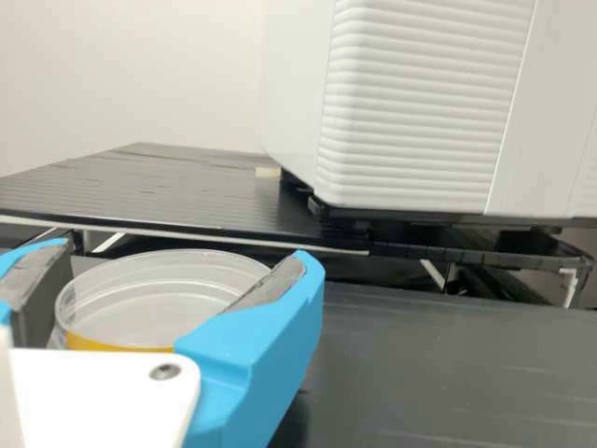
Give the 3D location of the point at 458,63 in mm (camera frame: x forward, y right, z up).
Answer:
(279, 106, 106)

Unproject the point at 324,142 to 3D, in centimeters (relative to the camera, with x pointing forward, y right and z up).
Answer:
(30.7, 1.9, 6.0)

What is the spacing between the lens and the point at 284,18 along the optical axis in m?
0.47

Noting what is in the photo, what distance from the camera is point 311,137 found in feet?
1.15

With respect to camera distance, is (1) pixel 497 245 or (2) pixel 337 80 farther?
(1) pixel 497 245

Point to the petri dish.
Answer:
(159, 303)

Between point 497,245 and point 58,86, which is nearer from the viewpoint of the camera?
point 497,245

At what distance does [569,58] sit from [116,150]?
72.0 cm

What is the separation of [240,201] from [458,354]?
0.33 metres

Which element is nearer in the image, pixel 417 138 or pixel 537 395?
pixel 537 395

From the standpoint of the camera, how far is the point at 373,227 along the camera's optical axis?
1.314ft

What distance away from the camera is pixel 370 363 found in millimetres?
186

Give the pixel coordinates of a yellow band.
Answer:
(117, 345)

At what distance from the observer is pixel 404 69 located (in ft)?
0.90

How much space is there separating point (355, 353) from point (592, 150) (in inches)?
9.96

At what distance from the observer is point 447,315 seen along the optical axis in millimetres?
236

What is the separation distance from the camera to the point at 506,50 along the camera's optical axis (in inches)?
11.02

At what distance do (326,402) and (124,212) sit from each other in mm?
295

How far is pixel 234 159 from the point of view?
845mm
